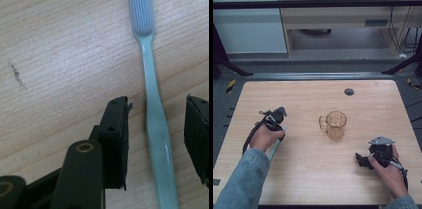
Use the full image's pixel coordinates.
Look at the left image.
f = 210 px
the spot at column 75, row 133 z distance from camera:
13.2 cm.
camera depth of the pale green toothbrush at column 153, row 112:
11.7 cm.
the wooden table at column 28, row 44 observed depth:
12.8 cm.
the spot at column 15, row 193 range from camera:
5.8 cm.
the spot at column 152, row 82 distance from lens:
11.6 cm.
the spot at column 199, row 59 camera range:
11.1 cm.
